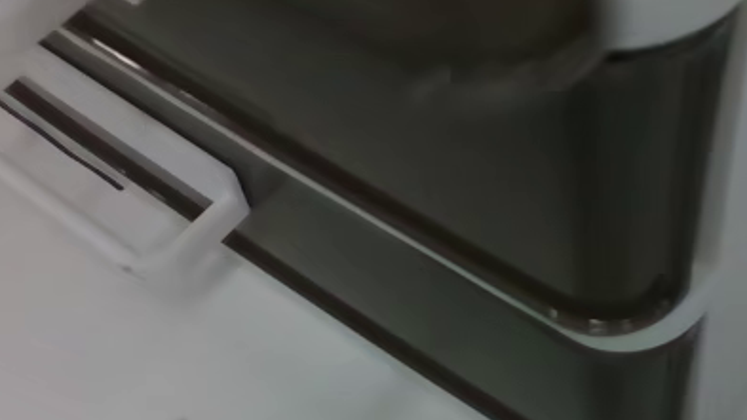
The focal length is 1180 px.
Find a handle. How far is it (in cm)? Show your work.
Pixel: (181, 160)
Opposite edges: (53, 217), (128, 105)
Apparent span = sqrt((128 - 53)^2 + (217 - 105)^2) = 135 px
Physical span ≈ 3.8 cm
Distance = focal length * physical span / apparent span = 1180 * 3.8 / 135 = 33.2 cm
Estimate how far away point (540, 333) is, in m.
0.245
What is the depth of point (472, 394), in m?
0.321
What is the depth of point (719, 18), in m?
0.152
